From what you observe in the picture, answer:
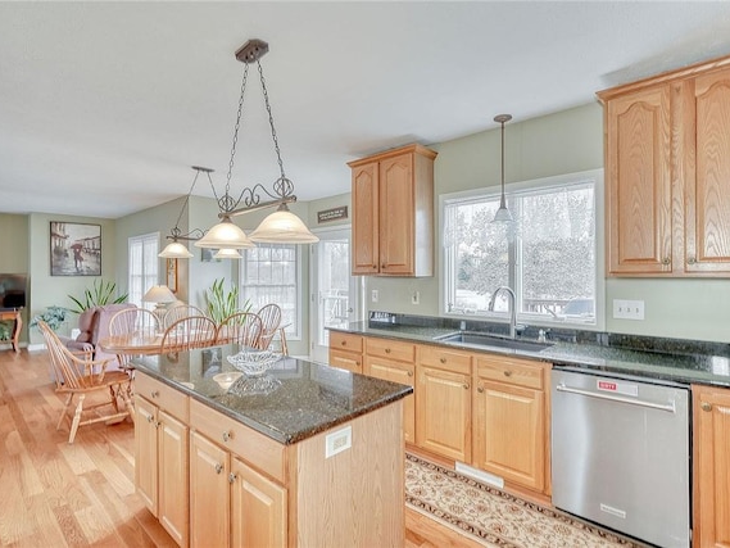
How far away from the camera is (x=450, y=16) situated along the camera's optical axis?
70.7 inches

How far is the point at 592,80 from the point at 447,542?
271 centimetres

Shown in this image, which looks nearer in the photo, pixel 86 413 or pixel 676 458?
pixel 676 458

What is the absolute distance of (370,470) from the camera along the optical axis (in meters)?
1.59

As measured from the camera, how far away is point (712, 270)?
2.05m

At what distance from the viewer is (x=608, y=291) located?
2634 millimetres

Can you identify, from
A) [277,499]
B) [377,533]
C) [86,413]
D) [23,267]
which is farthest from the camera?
[23,267]

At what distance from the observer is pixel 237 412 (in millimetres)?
1486

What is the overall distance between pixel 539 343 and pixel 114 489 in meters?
2.94

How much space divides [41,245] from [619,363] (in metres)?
8.86

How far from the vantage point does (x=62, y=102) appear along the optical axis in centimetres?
266

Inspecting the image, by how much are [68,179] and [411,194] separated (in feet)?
13.5

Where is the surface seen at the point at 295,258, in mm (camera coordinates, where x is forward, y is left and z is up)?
(6086, 1036, 232)

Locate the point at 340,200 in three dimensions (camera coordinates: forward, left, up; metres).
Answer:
(5.51, 0.33, 1.00)

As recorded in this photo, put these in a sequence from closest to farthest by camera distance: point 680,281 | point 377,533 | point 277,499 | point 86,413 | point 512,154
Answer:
point 277,499 → point 377,533 → point 680,281 → point 512,154 → point 86,413

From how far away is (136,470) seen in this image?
2264 mm

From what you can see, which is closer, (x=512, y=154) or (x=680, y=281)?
(x=680, y=281)

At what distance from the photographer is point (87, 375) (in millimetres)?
3698

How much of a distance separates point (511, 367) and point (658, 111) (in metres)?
1.65

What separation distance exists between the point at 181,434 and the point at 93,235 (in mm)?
7657

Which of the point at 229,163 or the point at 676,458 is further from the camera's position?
the point at 229,163

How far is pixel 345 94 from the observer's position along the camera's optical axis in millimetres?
2567

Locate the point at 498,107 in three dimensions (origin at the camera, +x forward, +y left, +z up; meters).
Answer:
(2.75, -0.92, 1.14)
